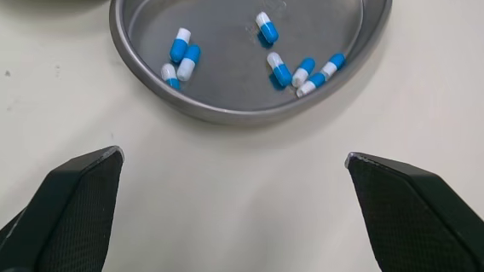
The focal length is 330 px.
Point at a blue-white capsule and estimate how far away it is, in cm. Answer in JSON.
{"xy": [268, 31], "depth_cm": 19.1}
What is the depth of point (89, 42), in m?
0.173
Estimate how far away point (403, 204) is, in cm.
7.4
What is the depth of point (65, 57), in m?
0.167
